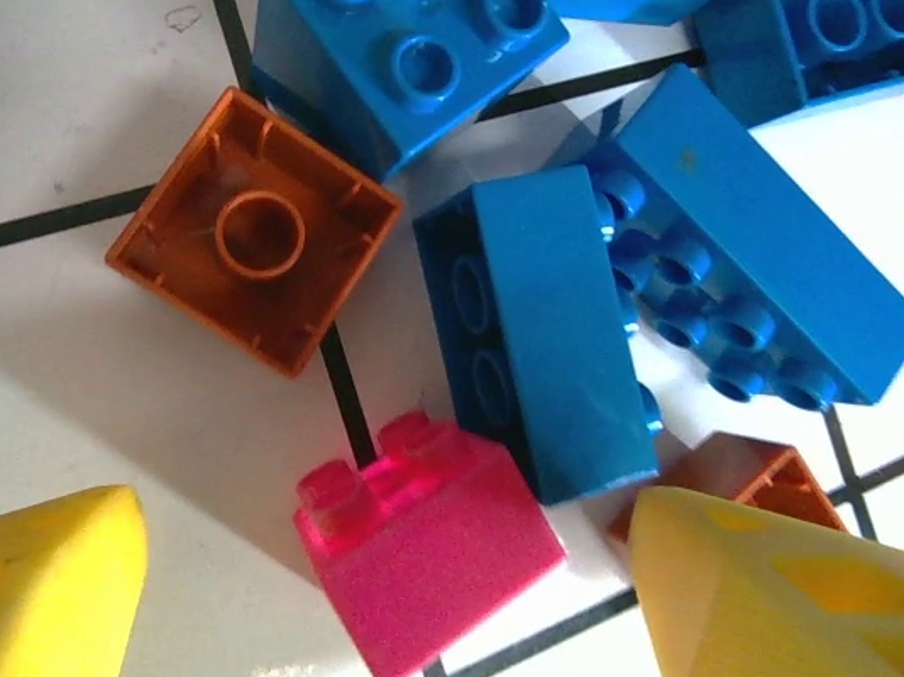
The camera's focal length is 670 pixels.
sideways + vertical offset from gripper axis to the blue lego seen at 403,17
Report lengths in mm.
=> Right 2 mm / up 64 mm
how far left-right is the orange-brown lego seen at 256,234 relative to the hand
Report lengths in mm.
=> Left 20 mm
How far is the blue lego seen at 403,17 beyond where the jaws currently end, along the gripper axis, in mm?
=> 25 mm
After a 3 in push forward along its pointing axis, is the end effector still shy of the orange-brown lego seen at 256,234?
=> Nope
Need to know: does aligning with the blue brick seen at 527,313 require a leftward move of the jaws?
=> Nope
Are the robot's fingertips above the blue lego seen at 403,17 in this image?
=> Nope
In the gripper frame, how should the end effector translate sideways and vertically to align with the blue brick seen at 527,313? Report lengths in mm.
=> Right 20 mm / up 24 mm
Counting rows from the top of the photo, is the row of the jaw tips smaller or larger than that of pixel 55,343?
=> Larger
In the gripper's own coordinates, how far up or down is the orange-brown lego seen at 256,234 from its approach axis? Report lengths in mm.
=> Up 31 mm
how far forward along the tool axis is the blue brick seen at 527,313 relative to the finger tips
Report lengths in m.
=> 0.016 m
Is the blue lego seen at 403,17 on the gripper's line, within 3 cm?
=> Nope
